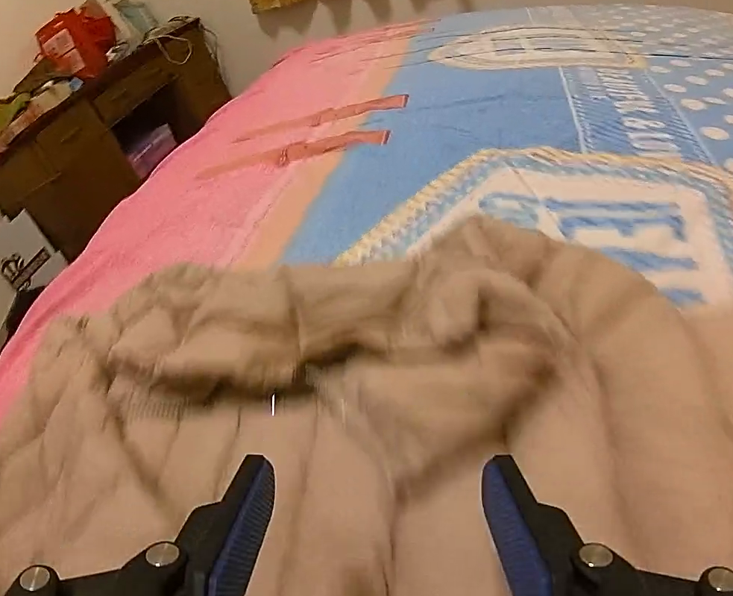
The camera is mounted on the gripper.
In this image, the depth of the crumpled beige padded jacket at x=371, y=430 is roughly 19.4 cm.
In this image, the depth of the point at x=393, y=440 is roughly 18.6 cm.
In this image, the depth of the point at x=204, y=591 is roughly 6.4 cm.
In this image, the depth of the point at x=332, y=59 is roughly 85.0 cm.
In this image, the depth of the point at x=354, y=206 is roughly 38.6 cm.
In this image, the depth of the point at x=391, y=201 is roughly 37.5 cm.
